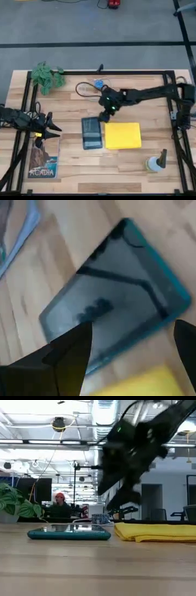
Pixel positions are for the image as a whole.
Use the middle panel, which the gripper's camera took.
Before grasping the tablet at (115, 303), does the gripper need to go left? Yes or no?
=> Yes.
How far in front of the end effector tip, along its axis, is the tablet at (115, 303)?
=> About 2.8 inches.
